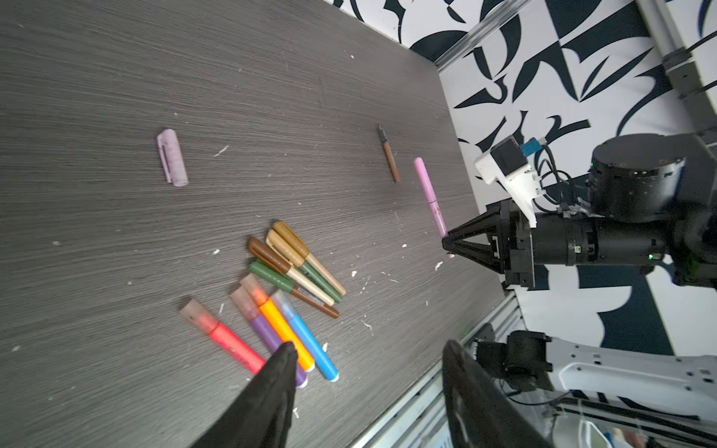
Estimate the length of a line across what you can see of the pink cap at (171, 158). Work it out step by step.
True size ≈ 5.8 cm
Edge pixels: (164, 130), (178, 186)
Size in pixels = sqrt((178 - 164)^2 + (186 - 130)^2) = 58 px
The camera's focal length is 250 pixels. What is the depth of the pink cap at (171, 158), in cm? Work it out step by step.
Depth = focal length * true size / size in pixels = 250 * 5.8 / 58 = 25.0 cm
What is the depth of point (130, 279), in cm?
23.0
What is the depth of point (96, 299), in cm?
21.4
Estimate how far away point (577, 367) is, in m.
0.404
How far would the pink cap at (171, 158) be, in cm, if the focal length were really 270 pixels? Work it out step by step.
Depth = focal length * true size / size in pixels = 270 * 5.8 / 58 = 27.0 cm
